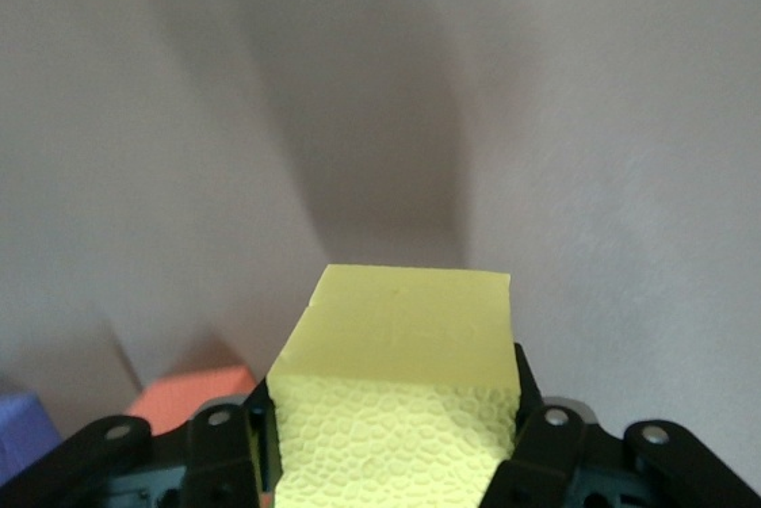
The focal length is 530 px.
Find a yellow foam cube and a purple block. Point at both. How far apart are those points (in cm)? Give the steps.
Yellow foam cube: pixel (396, 386), depth ~ 11.7 cm
Purple block: pixel (29, 434), depth ~ 28.9 cm
Difference in the image plane ~ 23.5 cm
Depth difference = 28.9 - 11.7 = 17.2 cm
Total distance = sqrt(difference in the image plane**2 + depth difference**2) = sqrt(23.5**2 + 17.2**2) = 29.1 cm
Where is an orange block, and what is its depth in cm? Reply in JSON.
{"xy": [172, 398], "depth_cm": 26.0}
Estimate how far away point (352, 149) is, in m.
0.225
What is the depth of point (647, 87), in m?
0.203
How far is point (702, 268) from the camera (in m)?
0.227
